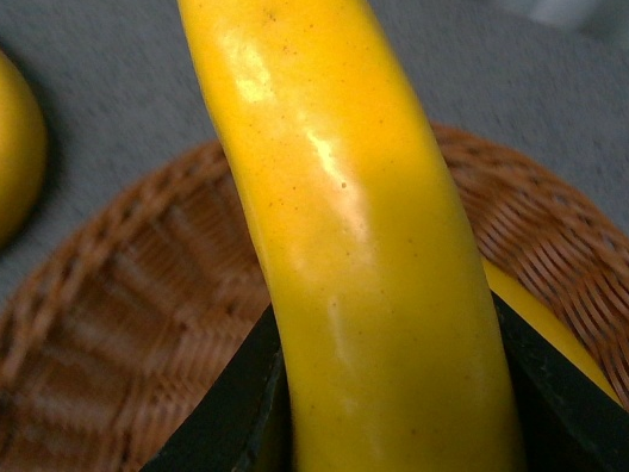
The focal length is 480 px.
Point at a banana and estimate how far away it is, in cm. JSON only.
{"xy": [360, 228], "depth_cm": 6.7}
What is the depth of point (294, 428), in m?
0.07
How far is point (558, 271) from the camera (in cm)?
21.6
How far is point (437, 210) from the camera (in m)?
0.07
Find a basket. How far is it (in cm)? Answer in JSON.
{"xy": [130, 379], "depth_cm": 19.4}
